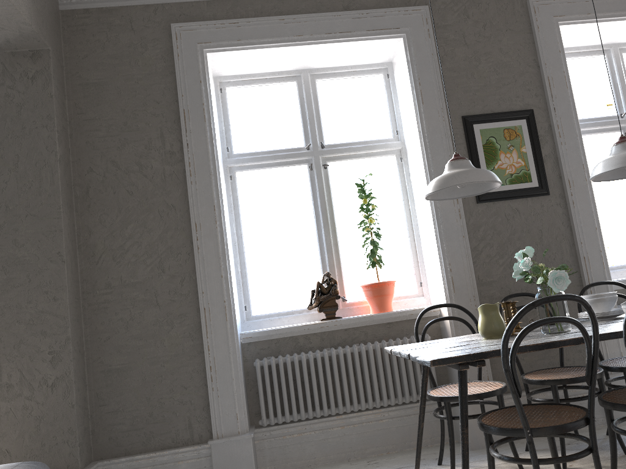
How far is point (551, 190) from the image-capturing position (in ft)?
12.2

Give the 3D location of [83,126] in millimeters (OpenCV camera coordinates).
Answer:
(-1611, -691, 3449)

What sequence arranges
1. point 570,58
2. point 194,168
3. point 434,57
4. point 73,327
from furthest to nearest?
1. point 570,58
2. point 434,57
3. point 194,168
4. point 73,327

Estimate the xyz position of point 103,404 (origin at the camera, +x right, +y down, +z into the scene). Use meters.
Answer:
(-1.38, 1.01, 3.21)

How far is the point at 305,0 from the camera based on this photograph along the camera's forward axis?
3735mm

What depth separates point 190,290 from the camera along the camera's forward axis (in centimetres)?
336

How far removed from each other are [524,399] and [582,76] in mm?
6526

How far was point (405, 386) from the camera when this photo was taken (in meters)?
3.52

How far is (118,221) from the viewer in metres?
3.38

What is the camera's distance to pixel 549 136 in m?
3.77

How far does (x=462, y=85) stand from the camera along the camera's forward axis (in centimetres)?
376

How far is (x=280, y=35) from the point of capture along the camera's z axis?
365cm

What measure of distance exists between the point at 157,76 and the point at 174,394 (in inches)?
80.2

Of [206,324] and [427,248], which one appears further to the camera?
[427,248]

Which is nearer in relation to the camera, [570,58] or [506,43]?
[506,43]

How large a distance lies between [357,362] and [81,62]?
2641 mm

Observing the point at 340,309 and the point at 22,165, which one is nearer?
the point at 22,165

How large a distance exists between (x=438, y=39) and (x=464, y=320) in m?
1.96

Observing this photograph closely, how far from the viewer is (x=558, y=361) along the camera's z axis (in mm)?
3539

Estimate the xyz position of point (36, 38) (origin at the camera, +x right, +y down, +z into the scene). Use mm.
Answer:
(-1762, -1151, 3181)

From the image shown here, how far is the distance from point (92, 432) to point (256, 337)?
1.10 metres

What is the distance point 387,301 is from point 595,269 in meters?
1.41

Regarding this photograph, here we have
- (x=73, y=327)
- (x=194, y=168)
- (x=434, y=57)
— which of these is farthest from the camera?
(x=434, y=57)
